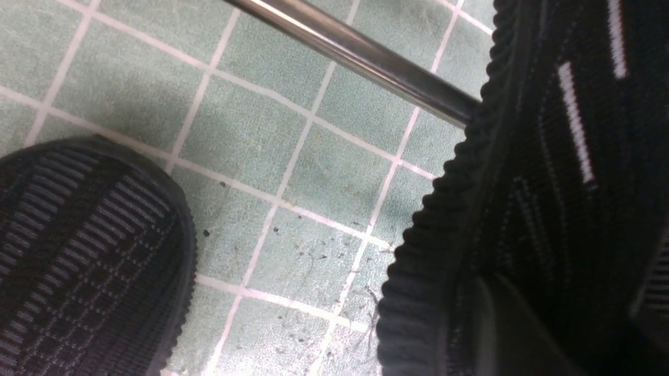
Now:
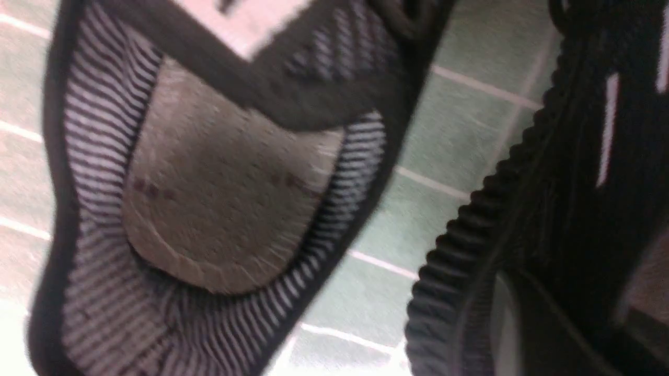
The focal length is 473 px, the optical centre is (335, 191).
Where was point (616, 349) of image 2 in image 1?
on the gripper
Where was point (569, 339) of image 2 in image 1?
on the gripper
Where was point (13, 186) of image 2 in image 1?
out of view
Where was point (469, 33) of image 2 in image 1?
out of view
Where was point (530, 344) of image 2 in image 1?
on the gripper
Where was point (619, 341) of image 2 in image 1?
on the gripper
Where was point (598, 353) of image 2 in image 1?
on the gripper
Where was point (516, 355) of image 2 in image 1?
on the gripper
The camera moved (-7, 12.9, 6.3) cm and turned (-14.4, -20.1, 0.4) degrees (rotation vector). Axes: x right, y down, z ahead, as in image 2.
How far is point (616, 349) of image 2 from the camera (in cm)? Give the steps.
Same point in image 1: it moves with the camera, so can't triangulate
Estimated depth ≈ 8.4 cm
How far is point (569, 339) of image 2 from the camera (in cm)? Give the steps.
Same point in image 1: it moves with the camera, so can't triangulate
Estimated depth ≈ 9.0 cm
